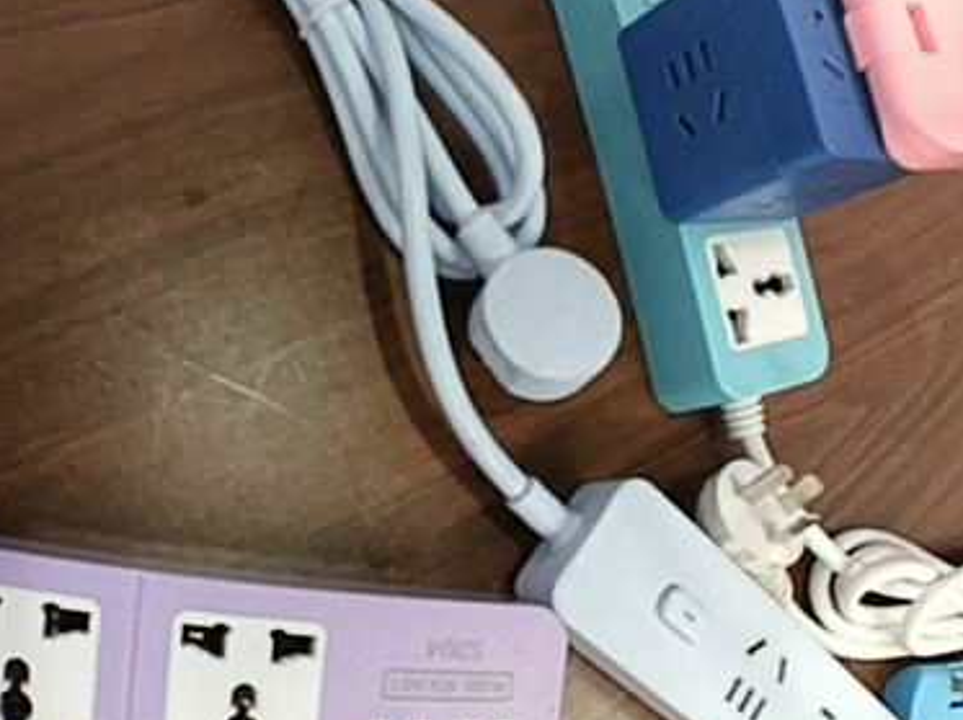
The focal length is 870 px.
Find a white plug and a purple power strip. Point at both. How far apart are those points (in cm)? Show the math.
White plug: at (543, 326), depth ≈ 21.0 cm
Purple power strip: at (192, 682), depth ≈ 17.1 cm
Gap in the image plane ≈ 10.9 cm
Depth gap = 21.0 - 17.1 = 3.9 cm
Straight-line distance = sqrt(gap in the image plane^2 + depth gap^2) = sqrt(10.9^2 + 3.9^2) = 11.6 cm
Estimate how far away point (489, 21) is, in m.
0.258
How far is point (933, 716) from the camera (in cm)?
27.3
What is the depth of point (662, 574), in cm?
22.3
